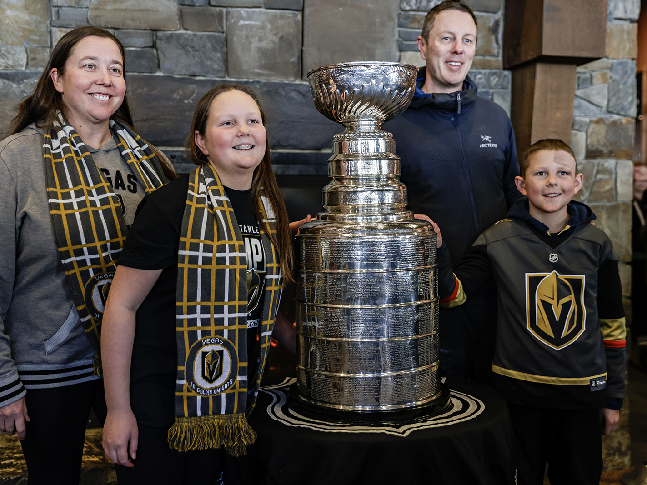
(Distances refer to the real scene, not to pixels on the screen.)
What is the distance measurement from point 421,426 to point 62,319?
104 cm

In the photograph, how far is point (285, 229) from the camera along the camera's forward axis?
1.63 metres

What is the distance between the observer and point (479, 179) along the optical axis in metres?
2.18

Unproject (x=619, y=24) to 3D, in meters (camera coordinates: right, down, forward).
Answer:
(1.59, -1.17, 3.03)

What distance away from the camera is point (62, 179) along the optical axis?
5.25ft

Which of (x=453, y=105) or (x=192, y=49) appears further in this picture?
(x=192, y=49)

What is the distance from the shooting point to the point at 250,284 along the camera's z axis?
154cm

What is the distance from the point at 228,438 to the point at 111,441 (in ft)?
0.93

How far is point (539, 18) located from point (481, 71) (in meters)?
0.40

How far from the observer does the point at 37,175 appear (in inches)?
63.1

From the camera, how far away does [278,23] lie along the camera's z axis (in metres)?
2.78

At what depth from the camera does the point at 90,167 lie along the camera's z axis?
5.47ft

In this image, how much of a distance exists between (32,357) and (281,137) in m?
1.62

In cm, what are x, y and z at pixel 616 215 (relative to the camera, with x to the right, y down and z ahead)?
(161, -15, 309)

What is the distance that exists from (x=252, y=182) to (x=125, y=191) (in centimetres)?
43

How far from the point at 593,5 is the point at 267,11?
1.56 metres

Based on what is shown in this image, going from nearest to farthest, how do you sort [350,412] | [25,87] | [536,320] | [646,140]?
[350,412] → [536,320] → [25,87] → [646,140]

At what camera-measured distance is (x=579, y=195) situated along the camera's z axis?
3044mm

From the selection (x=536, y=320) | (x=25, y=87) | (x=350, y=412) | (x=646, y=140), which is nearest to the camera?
(x=350, y=412)

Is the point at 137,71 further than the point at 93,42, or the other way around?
the point at 137,71

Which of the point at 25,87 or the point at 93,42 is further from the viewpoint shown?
the point at 25,87

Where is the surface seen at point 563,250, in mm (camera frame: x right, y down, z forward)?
(824, 28, 1929)

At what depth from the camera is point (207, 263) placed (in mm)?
1438
